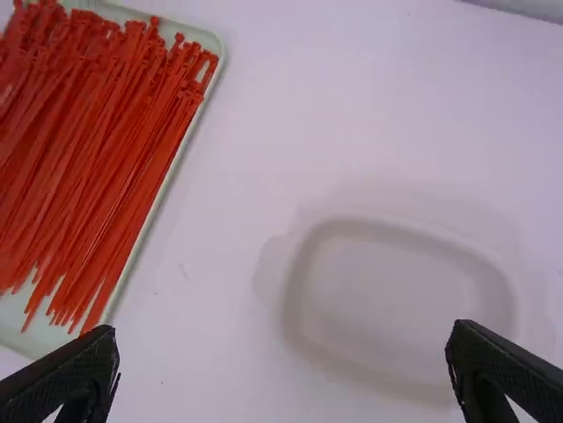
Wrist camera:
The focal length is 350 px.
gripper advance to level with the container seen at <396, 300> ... 17.9cm
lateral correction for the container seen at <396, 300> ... right
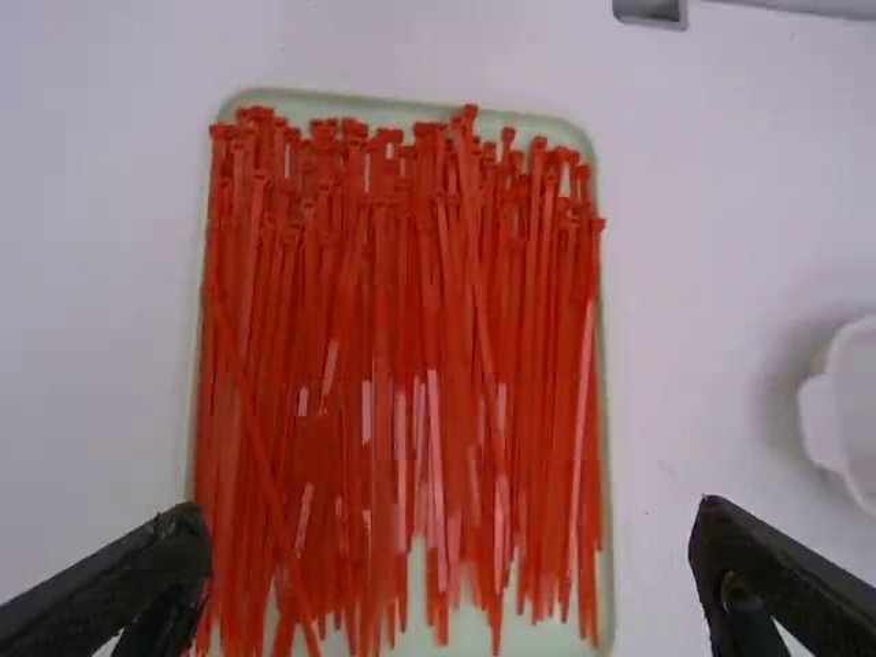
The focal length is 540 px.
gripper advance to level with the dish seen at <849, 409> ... 26.2cm
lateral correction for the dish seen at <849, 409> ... right
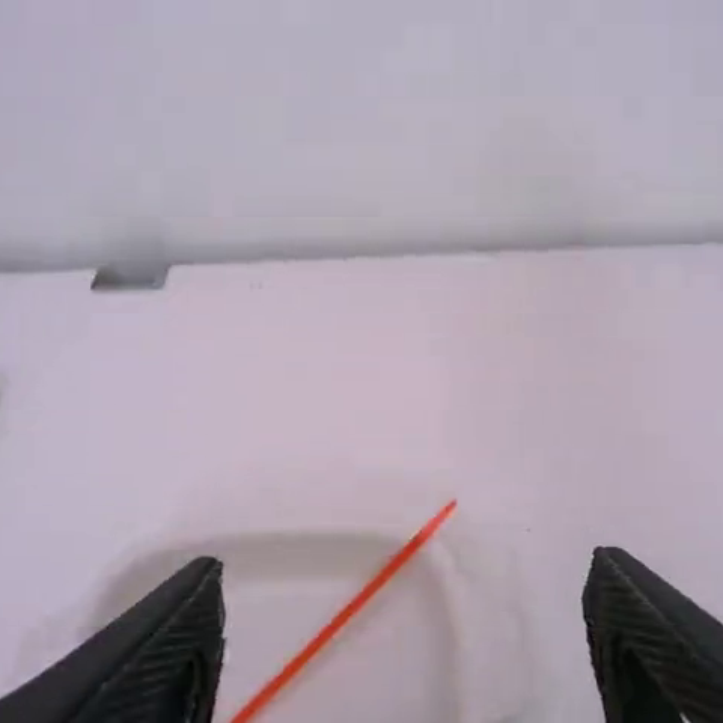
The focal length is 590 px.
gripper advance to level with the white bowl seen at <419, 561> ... 17.4cm
